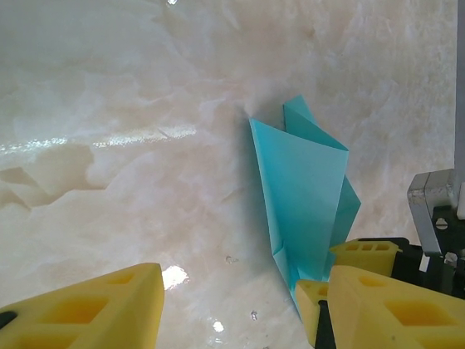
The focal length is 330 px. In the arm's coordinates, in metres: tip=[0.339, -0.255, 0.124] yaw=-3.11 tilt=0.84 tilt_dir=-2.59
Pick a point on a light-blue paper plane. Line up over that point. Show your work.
Light-blue paper plane: pixel (312, 203)
Spot straight below the gripper: (103, 214)
Error right in the picture ~ 0.130 m
Error up in the picture ~ -0.006 m, after correcting for the viewing angle (in raw pixels, the point is above the landing spot)
Picture right, in the arm's axes = (cos(yaw), sin(yaw)) = (cos(-3.11), sin(-3.11)) = (-1.000, -0.032)
Picture up, in the arm's axes = (-sin(yaw), cos(yaw)) = (0.032, -1.000)
Move = error right * picture right + error up * picture up = 0.130 * (-1.000, -0.032) + (-0.006) * (0.032, -1.000) = (-0.130, 0.002) m
Goal = tip + move = (0.339, -0.255) + (-0.130, 0.002) = (0.209, -0.253) m
Distance to move = sqrt((-0.130)**2 + 0.002**2) = 0.130 m
Lined up to begin with (within 0.02 m)? 0.130 >= 0.02, so no
